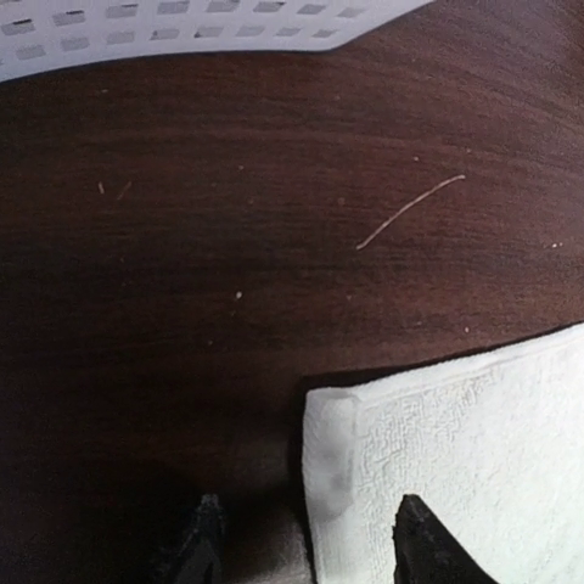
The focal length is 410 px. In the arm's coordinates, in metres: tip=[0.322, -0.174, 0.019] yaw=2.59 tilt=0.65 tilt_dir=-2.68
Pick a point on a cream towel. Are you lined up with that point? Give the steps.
Cream towel: pixel (539, 444)
Where the gripper would land if lowered vertically: (290, 501)
Gap right in the picture ~ 0.107 m
Gap up in the picture ~ 0.001 m
Picture right, in the arm's axes = (cos(yaw), sin(yaw)) = (cos(2.59), sin(2.59)) = (-0.852, 0.524)
Picture up, in the arm's axes = (-sin(yaw), cos(yaw)) = (-0.524, -0.852)
Move = gap right * picture right + gap up * picture up = 0.107 * (-0.852, 0.524) + 0.001 * (-0.524, -0.852) = (-0.092, 0.055) m
Goal = tip + move = (0.322, -0.174) + (-0.092, 0.055) = (0.230, -0.119) m
Length of the move = sqrt((-0.092)**2 + 0.055**2) = 0.107 m
Lined up (within 0.02 m)? 0.107 >= 0.02, so no
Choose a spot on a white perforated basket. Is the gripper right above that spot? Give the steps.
White perforated basket: pixel (50, 39)
Where the gripper would land if lowered vertically: (290, 501)
Gap right in the picture ~ -0.068 m
Gap up in the picture ~ 0.109 m
Picture right, in the arm's axes = (cos(yaw), sin(yaw)) = (cos(2.59), sin(2.59)) = (-0.852, 0.524)
Picture up, in the arm's axes = (-sin(yaw), cos(yaw)) = (-0.524, -0.852)
Move = gap right * picture right + gap up * picture up = -0.068 * (-0.852, 0.524) + 0.109 * (-0.524, -0.852) = (0.001, -0.129) m
Goal = tip + move = (0.322, -0.174) + (0.001, -0.129) = (0.323, -0.303) m
Length of the move = sqrt(0.001**2 + (-0.129)**2) = 0.129 m
Lined up (within 0.02 m)? 0.129 >= 0.02, so no
